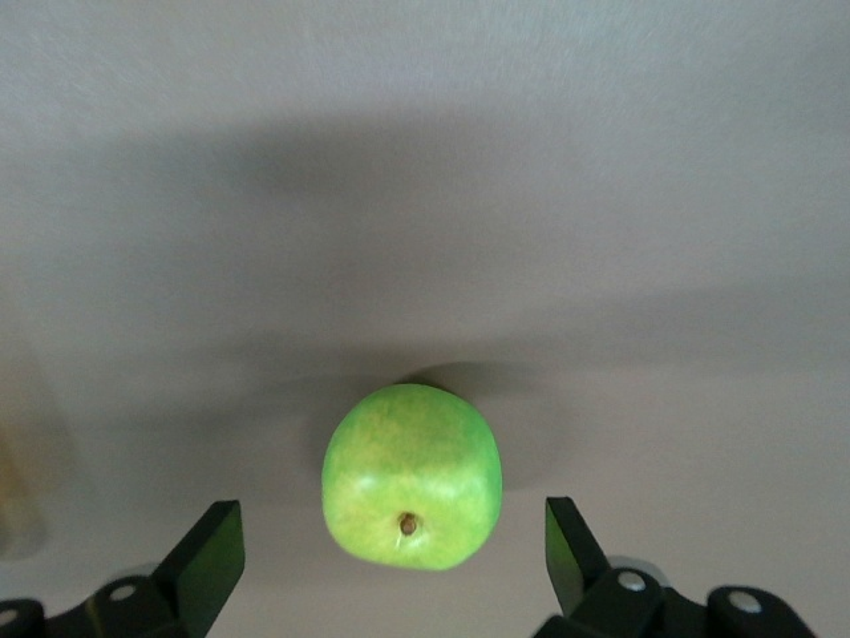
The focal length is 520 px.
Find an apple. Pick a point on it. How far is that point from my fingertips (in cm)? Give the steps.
Where the fingertips would meet: pixel (394, 508), depth ≈ 16.4 cm
Apple: pixel (413, 477), depth ≈ 20.1 cm
Ahead = object depth - fingertip depth = 20.1 - 16.4 = 3.7 cm
Right of the fingertips ≈ 0.5 cm
Down from the fingertips ≈ 0.1 cm
Total distance = sqrt(ahead^2 + right^2 + down^2) = sqrt(3.7^2 + 0.5^2 + 0.1^2) = 3.7 cm
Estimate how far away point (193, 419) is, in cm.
27.2
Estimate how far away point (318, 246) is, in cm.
22.8
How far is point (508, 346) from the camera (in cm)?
24.6
